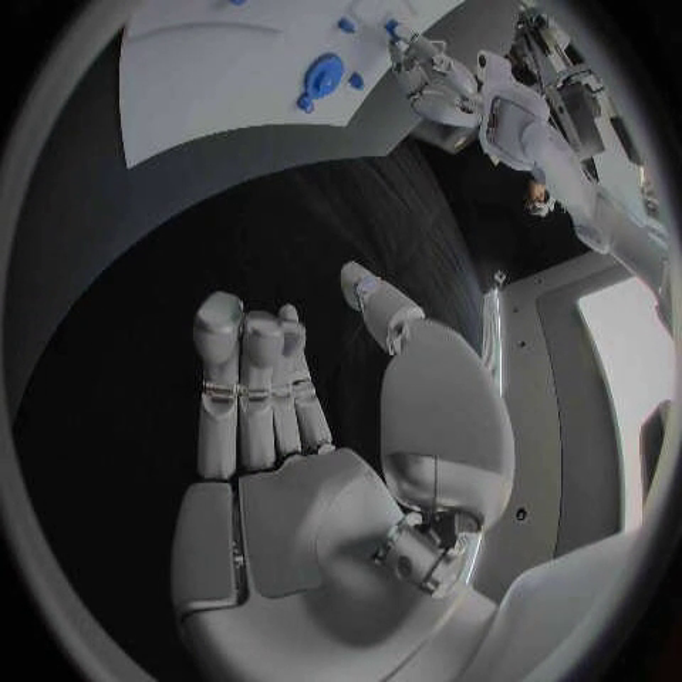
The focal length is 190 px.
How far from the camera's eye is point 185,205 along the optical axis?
20.0 cm

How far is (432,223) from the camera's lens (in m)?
1.673

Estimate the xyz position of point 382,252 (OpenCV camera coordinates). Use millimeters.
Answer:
(271, -401, 1030)

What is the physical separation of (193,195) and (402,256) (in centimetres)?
120.5

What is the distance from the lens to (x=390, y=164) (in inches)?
51.47

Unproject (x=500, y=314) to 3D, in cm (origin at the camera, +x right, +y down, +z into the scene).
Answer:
(263.3, -32.3, 236.4)

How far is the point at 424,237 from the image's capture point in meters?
1.465

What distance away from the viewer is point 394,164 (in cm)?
135.5

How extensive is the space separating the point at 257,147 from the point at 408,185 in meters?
1.721

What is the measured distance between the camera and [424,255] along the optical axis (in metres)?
1.398

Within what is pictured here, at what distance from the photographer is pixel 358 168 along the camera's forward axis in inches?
39.81

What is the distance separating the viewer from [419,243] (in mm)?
1382

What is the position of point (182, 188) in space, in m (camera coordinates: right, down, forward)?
(-0.201, -0.160, 0.172)

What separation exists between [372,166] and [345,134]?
99.8 cm

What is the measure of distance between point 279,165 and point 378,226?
2.834 feet

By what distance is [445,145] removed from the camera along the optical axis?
3.406 feet

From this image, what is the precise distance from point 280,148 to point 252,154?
6.1 cm
